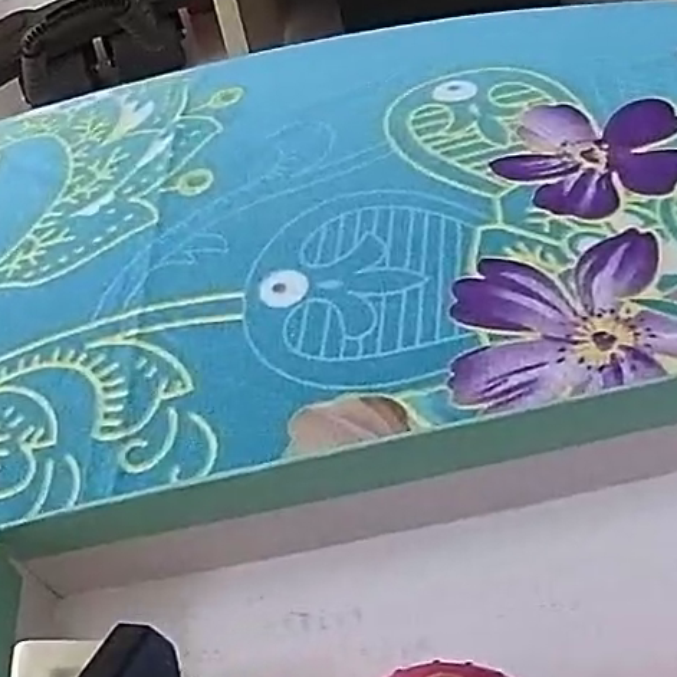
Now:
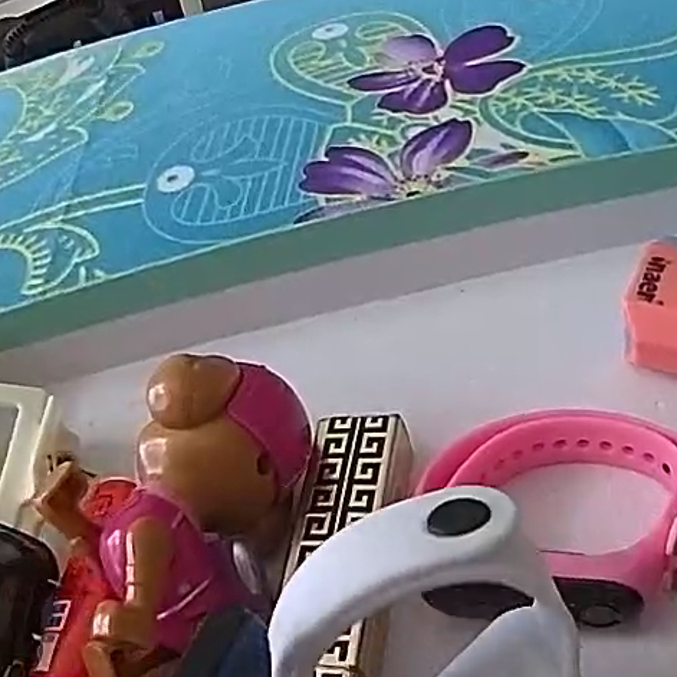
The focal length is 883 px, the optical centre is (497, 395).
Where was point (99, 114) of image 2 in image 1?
[170, 185]
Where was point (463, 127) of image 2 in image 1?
[646, 242]
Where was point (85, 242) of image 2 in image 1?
[171, 371]
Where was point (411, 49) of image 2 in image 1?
[562, 125]
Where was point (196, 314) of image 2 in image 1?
[351, 514]
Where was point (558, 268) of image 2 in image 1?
out of view
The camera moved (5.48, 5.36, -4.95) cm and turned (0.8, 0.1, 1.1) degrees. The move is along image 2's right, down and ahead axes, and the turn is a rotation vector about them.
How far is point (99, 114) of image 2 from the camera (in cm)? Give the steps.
Same point in image 1: (170, 185)
Lens distortion: too large to triangulate
Estimated depth ≈ 33.8 cm
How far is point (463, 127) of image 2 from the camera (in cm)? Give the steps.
Same point in image 1: (646, 242)
Lens distortion: too large to triangulate
Estimated depth ≈ 30.5 cm
